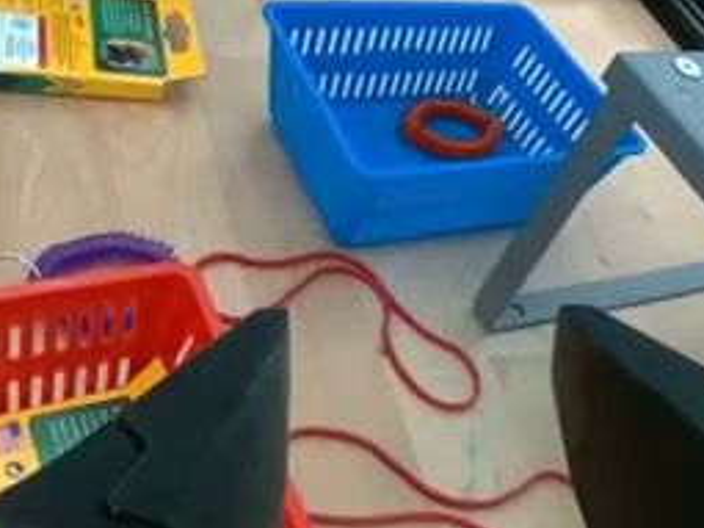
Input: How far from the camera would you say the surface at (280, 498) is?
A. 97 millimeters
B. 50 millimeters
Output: A
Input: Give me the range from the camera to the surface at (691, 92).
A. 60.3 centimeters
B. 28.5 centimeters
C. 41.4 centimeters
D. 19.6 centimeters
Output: B
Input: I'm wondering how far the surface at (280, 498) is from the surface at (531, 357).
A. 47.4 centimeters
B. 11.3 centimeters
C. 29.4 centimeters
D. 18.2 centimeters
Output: C
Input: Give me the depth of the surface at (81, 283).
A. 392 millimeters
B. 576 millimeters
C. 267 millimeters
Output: C
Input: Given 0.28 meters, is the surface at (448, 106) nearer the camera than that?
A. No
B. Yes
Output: A
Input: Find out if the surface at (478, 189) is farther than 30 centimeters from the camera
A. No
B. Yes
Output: B
